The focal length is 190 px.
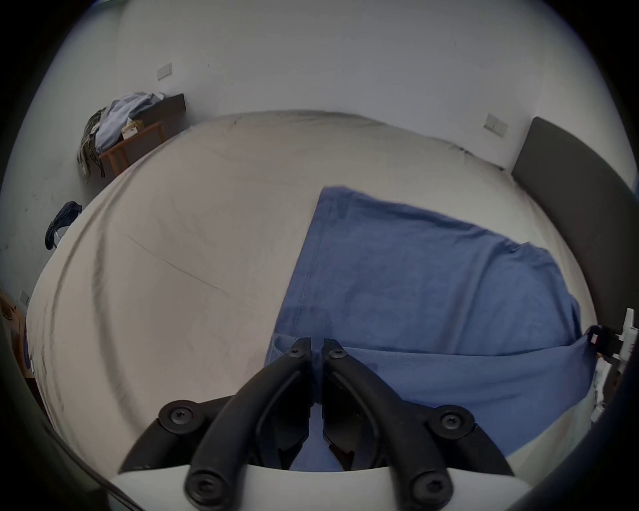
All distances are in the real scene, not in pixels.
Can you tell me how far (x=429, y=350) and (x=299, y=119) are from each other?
2.995ft

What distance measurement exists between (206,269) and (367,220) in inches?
8.44

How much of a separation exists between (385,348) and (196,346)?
0.171 m

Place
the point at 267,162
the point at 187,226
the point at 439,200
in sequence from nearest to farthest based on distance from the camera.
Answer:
the point at 187,226 → the point at 439,200 → the point at 267,162

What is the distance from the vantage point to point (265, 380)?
0.207 feet

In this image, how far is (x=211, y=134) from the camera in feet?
1.859

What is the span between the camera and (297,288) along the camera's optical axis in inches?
7.24

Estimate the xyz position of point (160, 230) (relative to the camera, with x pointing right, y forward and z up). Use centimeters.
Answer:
(-24.9, 22.6, 4.1)

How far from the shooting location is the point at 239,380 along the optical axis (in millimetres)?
124

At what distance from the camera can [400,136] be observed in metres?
0.650

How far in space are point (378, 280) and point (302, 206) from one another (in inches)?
6.00

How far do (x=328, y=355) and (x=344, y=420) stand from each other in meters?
0.033

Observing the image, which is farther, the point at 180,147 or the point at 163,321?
the point at 180,147

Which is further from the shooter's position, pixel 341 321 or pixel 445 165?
pixel 445 165

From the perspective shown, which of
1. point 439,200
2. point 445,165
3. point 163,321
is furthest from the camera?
point 445,165

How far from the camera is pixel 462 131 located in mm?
709

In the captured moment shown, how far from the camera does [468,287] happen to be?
192 mm

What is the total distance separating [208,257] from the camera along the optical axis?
0.202 m

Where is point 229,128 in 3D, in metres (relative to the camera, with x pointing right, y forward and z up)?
(-0.373, 0.612, 0.532)

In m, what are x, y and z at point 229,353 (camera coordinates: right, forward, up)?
(-0.078, 0.137, -0.084)

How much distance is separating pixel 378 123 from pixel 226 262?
3.207 feet

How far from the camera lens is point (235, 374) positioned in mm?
127

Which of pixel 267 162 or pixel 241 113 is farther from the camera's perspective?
pixel 241 113
